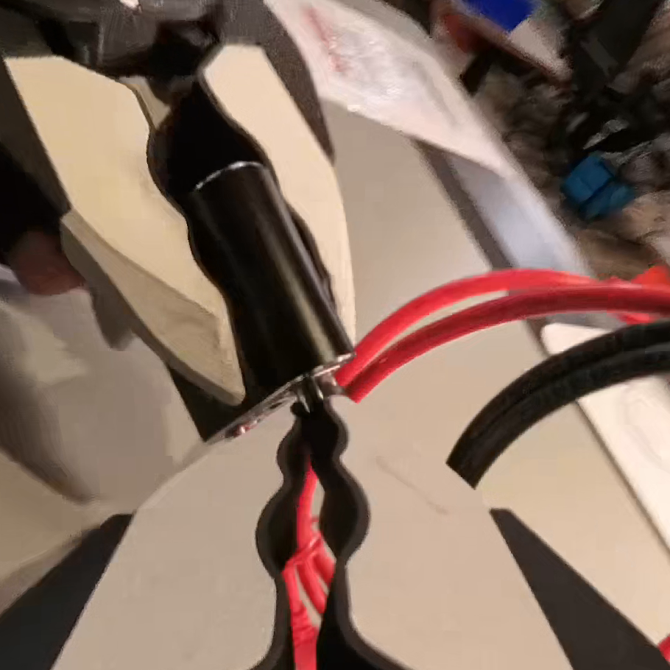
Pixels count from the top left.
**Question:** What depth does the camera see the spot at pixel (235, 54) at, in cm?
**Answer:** 18.2

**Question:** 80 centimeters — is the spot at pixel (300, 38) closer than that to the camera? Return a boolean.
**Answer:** True

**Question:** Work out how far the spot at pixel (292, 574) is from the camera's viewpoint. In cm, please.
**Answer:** 17.3

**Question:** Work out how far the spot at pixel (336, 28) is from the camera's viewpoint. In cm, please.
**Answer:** 69.8

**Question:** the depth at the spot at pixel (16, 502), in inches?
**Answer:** 7.6

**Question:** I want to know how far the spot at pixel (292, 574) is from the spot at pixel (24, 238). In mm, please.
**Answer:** 121

